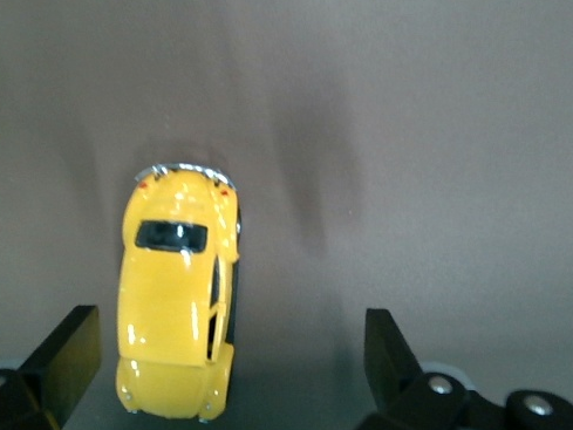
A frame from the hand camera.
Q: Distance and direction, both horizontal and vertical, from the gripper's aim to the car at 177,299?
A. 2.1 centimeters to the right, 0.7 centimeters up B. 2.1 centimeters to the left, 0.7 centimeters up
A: B
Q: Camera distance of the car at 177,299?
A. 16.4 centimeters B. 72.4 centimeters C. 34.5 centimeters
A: A
